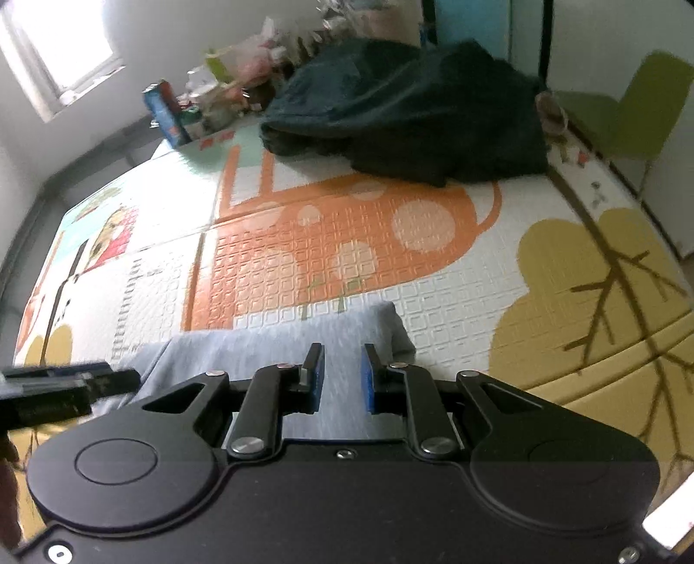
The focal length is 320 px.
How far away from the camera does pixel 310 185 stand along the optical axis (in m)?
0.433

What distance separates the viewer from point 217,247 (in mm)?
398

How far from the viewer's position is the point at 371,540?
0.035 metres

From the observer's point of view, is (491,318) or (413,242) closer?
(491,318)

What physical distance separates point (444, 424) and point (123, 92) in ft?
5.146

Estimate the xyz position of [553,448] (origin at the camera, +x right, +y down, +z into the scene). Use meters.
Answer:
(0.042, 0.035, 0.050)

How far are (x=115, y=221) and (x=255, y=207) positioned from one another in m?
0.333

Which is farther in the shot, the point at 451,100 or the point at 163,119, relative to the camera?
the point at 163,119

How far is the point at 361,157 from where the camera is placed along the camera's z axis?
40.3cm

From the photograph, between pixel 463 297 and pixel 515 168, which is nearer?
pixel 463 297

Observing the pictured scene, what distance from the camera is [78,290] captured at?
0.423 m

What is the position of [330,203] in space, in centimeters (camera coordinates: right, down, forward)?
(-1.6, -8.8, 40.0)

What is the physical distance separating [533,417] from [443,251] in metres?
0.281

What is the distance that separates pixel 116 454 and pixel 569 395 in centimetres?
30.8

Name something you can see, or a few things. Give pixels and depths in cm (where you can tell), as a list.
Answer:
- green chair (638, 113)
- mat (347, 246): 35.7 cm

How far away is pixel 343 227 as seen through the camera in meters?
0.373

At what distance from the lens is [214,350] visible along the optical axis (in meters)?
0.293

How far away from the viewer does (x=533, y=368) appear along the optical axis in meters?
0.245
